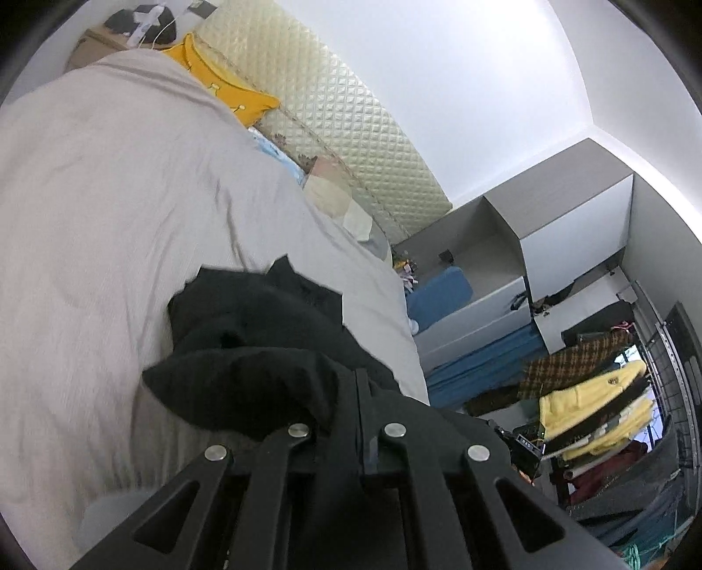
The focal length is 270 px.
Query: Who is nearer to the camera, the spot at pixel (360,129) or the spot at pixel (349,177)?
Result: the spot at pixel (360,129)
Query: Is the spot at pixel (542,200) more than 80 cm from where the picture was taken? Reply YES or NO.
Result: YES
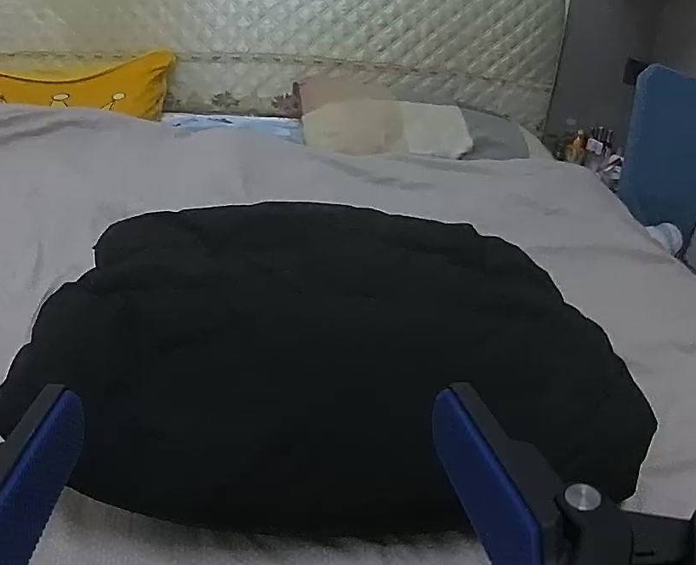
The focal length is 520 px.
Query: Who is nearer to the camera, the spot at pixel (188,108) or the spot at pixel (322,310)?
Result: the spot at pixel (322,310)
Query: Is the spot at pixel (21,306) more than 100 cm from where the picture was taken? Reply YES or NO.
Result: NO
